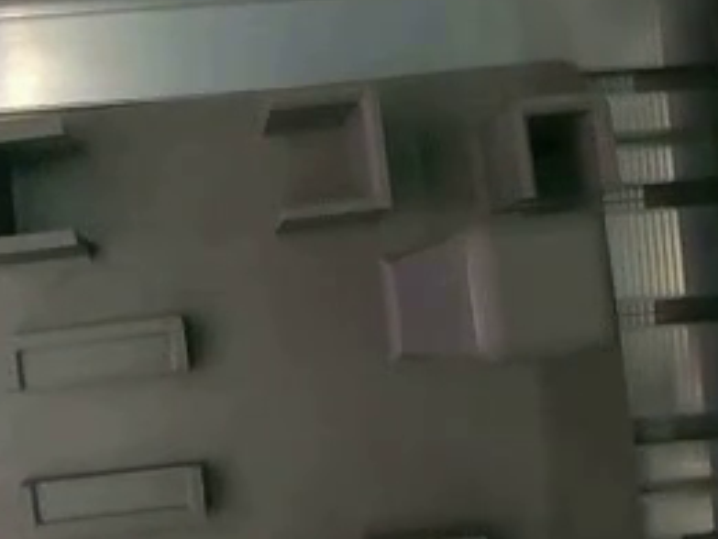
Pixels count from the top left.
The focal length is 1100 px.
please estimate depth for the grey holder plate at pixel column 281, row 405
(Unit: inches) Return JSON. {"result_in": 13.9}
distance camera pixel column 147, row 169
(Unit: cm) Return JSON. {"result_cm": 35.2}
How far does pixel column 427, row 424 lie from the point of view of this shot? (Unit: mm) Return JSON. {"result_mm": 362}
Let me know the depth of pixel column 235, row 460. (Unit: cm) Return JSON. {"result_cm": 35.1}
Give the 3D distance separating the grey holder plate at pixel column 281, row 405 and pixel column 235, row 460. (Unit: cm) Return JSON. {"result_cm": 2.3}
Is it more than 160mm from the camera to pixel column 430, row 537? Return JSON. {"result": true}
